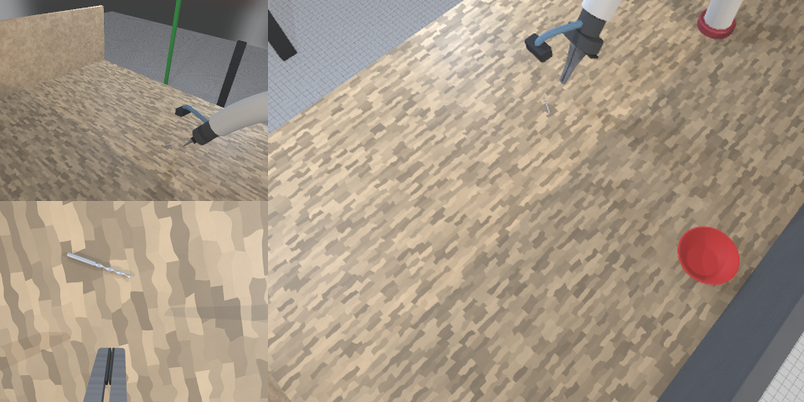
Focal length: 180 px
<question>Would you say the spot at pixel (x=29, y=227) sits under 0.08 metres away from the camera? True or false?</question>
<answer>false</answer>
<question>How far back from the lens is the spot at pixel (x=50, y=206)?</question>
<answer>roughly 0.123 metres</answer>
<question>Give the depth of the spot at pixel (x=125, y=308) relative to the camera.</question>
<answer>roughly 0.132 metres</answer>
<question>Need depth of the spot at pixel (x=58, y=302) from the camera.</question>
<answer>roughly 0.135 metres</answer>
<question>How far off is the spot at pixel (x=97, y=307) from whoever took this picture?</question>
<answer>roughly 0.133 metres</answer>
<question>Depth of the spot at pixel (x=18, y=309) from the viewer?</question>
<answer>roughly 0.139 metres</answer>
